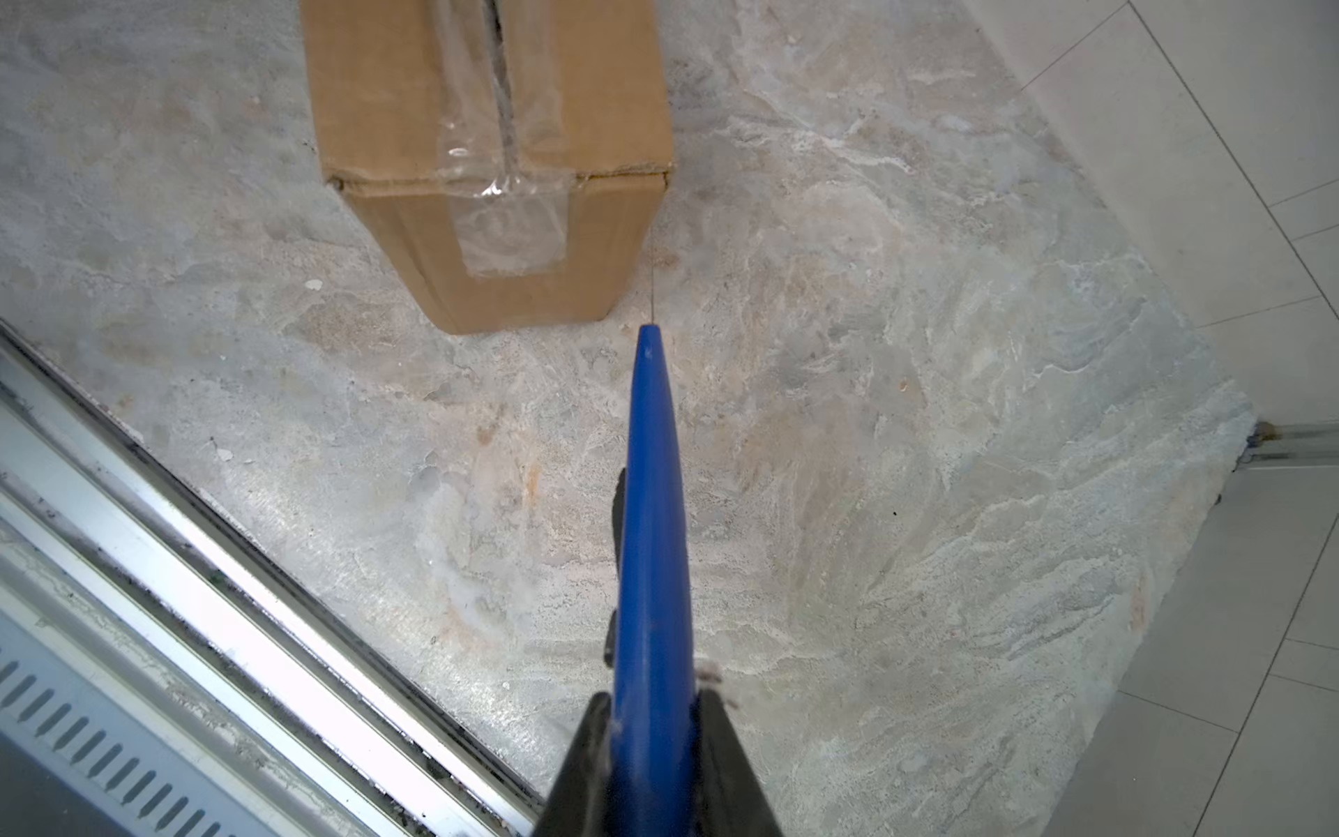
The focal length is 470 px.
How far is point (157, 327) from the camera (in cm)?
27.8
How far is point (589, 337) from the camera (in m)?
0.338
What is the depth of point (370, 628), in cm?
29.4
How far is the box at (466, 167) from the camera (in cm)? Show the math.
Actual span ≈ 12.3 cm
Edges: (321, 167), (671, 167)
Span in pixels = 671 − 321 = 350 px
Distance = focal length × actual span / span in pixels = 470 × 12.3 / 350 = 16.5 cm
